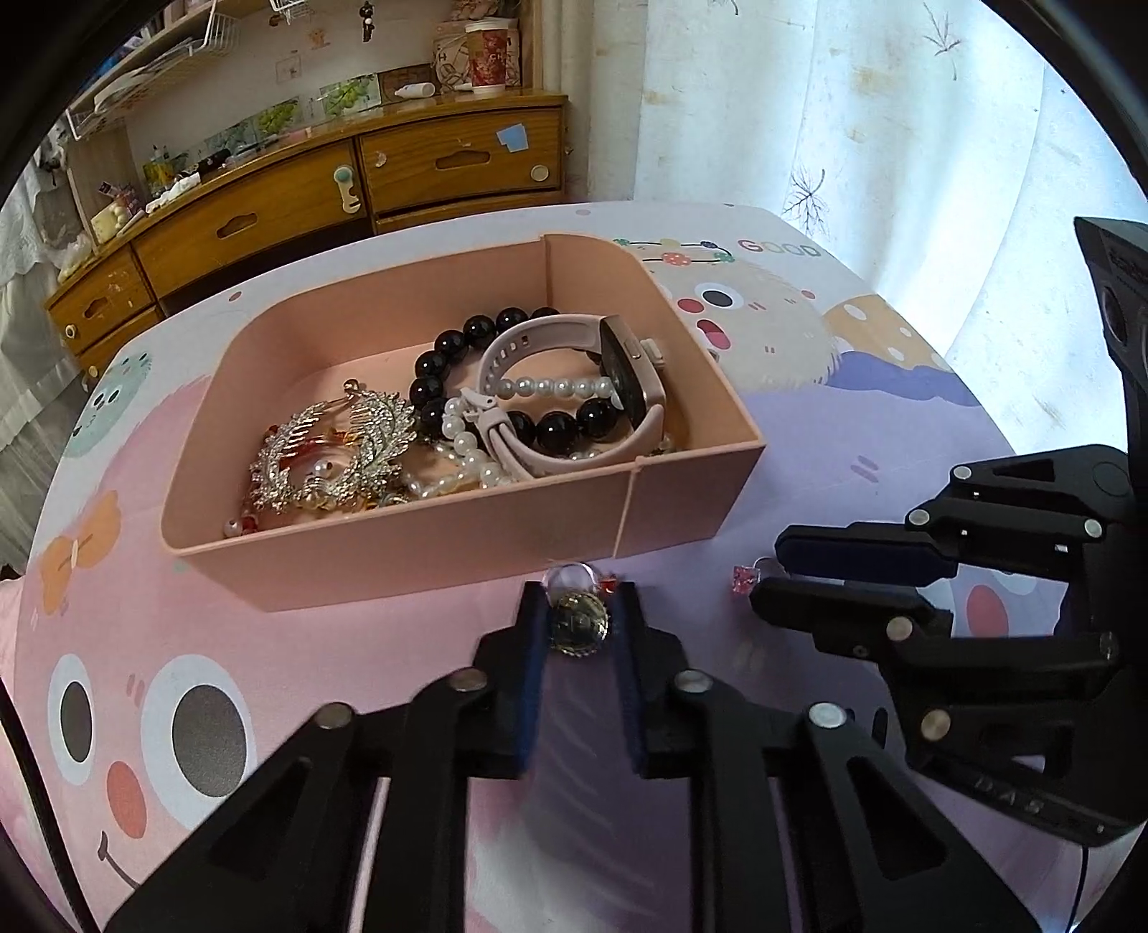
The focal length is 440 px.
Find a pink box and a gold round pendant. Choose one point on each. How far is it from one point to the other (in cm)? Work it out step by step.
Pink box: at (674, 517), depth ≈ 12.6 cm
Gold round pendant: at (579, 626), depth ≈ 12.2 cm
Gap in the image plane ≈ 4.1 cm
Depth gap = 12.6 - 12.2 = 0.4 cm
Straight-line distance = √(gap in the image plane² + depth gap²) = √(4.1² + 0.4²) = 4.1 cm
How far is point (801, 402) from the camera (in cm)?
18.5
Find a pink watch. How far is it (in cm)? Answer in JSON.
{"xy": [616, 366], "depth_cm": 14.2}
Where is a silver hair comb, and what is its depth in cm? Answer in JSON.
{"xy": [336, 445], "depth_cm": 16.0}
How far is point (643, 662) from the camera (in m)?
0.086
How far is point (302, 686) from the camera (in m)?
0.112
